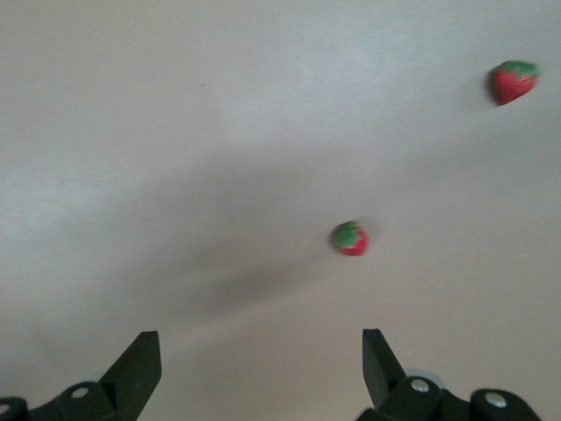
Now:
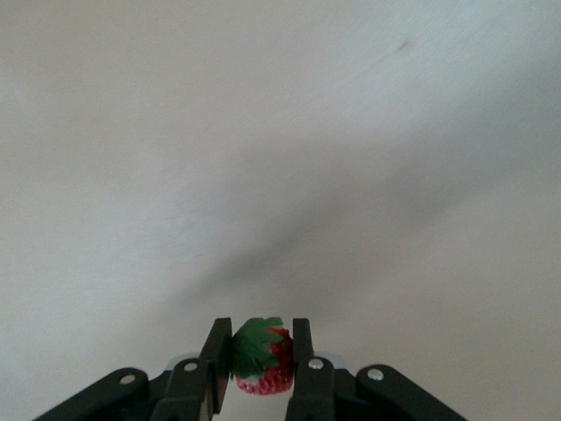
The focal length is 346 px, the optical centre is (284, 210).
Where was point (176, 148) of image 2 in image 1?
[15, 116]
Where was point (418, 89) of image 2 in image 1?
[211, 116]
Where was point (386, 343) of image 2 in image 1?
[171, 303]
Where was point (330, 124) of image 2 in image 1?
[145, 126]
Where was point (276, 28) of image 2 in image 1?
[111, 43]
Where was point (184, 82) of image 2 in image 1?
[29, 64]
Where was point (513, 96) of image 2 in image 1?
[272, 136]
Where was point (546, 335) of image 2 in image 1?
[282, 308]
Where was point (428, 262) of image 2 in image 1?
[207, 244]
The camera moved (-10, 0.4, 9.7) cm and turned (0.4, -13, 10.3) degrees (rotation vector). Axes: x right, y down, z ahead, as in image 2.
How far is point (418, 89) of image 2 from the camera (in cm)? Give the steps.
In image 1: (211, 116)
Lens distortion: small
Corrected for the turn = (211, 116) rotated by (-0.4, 13, -10.3) degrees = (275, 128)
Parallax in x = 275 − 418 = -143 px
Pixels from centre = 275 − 284 = -9 px
Depth = (focal length × move right − pixels from centre × move ahead) / parallax = (346 × (-10) − (-9) × 9.7) / (-143) = (-3460 − (-87.3)) / (-143) = -3372.7 / (-143) = 23.6 cm
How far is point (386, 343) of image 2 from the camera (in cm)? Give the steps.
In image 1: (171, 303)
Lens distortion: small
Corrected for the turn = (171, 303) rotated by (-0.4, 13, -10.3) degrees = (270, 313)
Parallax in x = 270 − 386 = -116 px
Pixels from centre = 270 − 284 = -14 px
Depth = (focal length × move right − pixels from centre × move ahead) / parallax = (346 × (-10) − (-14) × 9.7) / (-116) = (-3460 − (-135.8)) / (-116) = -3324.2 / (-116) = 28.7 cm
